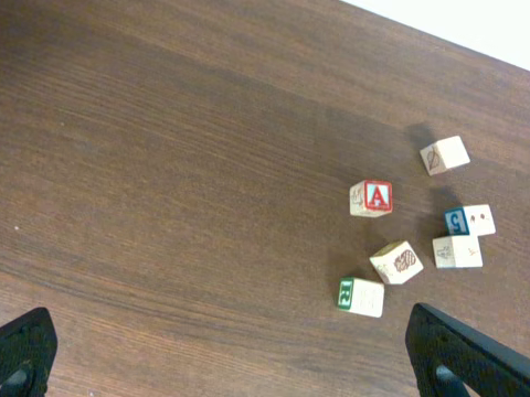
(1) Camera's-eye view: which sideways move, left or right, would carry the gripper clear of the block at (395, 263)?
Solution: left
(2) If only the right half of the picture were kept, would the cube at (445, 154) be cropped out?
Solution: no
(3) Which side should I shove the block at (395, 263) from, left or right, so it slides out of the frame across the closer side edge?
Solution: left
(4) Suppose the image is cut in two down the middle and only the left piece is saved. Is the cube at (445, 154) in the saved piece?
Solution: no
